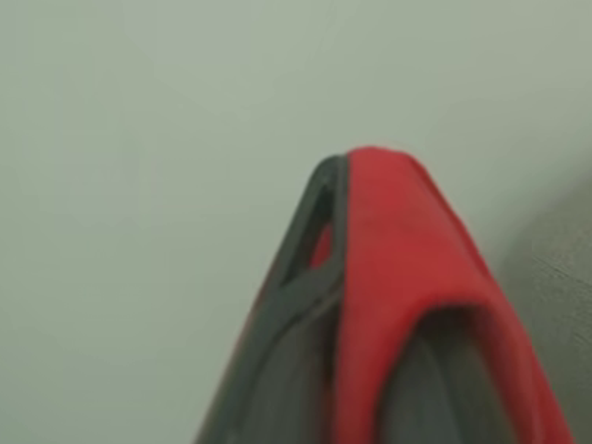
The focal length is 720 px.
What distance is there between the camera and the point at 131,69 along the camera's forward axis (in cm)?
55.8

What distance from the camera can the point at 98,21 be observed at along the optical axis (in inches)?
21.03

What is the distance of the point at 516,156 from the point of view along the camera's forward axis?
2.659 feet

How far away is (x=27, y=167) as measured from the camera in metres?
0.542

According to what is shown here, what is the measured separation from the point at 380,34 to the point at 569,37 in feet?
0.915

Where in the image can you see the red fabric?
[419, 239]

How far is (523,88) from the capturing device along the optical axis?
2.574ft

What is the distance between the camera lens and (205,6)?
0.572 metres

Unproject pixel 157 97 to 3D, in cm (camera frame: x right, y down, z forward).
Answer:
(-11.1, -10.2, 57.6)

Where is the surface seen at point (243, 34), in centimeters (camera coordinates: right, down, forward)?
(-4.3, -16.0, 59.5)

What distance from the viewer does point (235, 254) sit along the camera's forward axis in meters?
0.658

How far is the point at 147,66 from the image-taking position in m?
0.563
